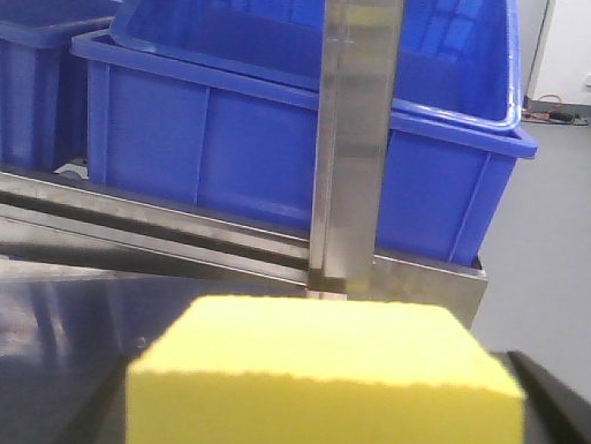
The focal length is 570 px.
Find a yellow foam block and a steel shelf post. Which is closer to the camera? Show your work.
Yellow foam block: at (326, 439), depth ≈ 7.4 cm
Steel shelf post: at (353, 128), depth ≈ 49.5 cm
Compare the depths: 7.4 < 49.5
Closer to the camera: yellow foam block
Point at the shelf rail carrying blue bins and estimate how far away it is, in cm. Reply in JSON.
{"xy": [274, 141], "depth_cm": 58.0}
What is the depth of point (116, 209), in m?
0.595
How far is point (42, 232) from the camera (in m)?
0.569
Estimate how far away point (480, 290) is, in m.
0.598
